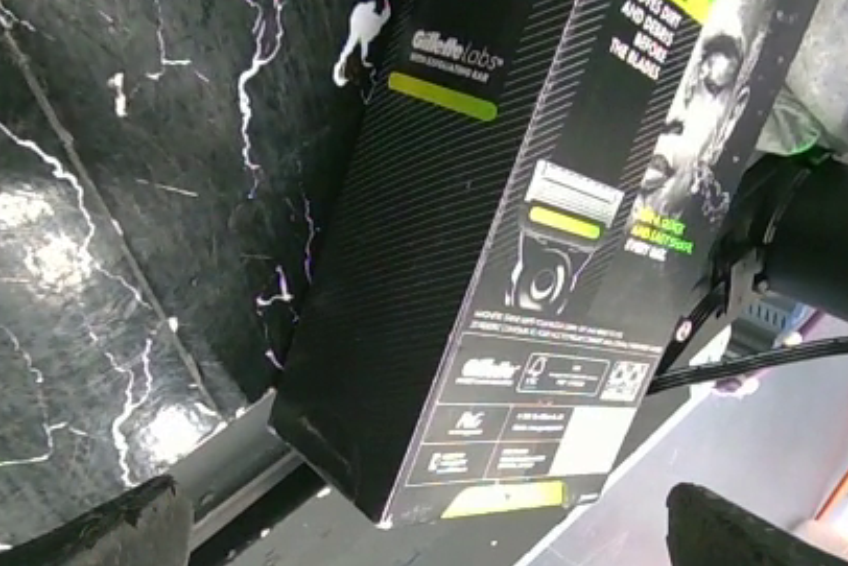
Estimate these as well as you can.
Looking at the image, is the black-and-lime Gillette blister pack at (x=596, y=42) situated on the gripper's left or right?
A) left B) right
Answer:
B) right
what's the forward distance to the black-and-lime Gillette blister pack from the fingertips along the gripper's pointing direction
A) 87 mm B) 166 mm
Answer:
A) 87 mm
